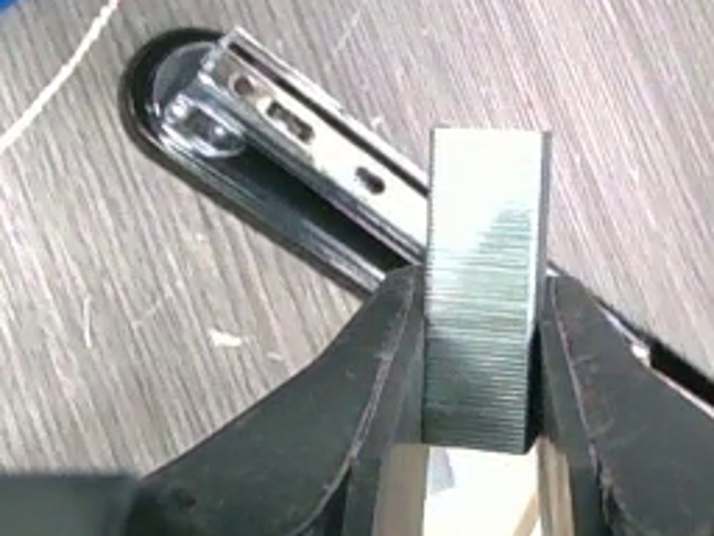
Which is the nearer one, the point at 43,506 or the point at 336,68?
the point at 43,506

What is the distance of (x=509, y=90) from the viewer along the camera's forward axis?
31.6 cm

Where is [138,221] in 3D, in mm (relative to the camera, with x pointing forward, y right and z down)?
(270, -51, -11)

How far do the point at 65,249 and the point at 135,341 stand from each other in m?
0.027

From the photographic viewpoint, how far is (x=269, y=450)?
89mm

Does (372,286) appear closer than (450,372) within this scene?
No

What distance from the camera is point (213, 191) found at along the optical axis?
278mm

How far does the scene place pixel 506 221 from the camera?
0.400ft

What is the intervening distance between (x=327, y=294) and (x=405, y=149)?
0.152 feet

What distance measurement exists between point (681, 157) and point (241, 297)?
0.149 m

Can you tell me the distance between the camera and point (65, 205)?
0.869ft

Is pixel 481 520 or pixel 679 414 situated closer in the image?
pixel 679 414

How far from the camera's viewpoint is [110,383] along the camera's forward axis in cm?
26.2

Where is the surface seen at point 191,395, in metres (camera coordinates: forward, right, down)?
(0.268, -0.038, 0.029)

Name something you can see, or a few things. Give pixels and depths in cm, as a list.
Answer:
- black stapler [277,132]: 28.1 cm

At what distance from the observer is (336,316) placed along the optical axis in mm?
285

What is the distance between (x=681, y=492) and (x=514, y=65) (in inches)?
10.05

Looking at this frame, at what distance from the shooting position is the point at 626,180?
1.070 ft
